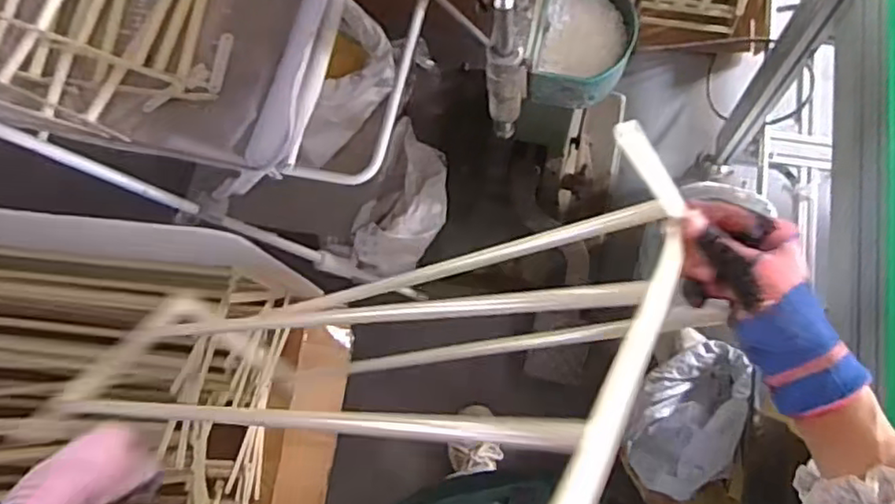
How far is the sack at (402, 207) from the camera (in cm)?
141.8
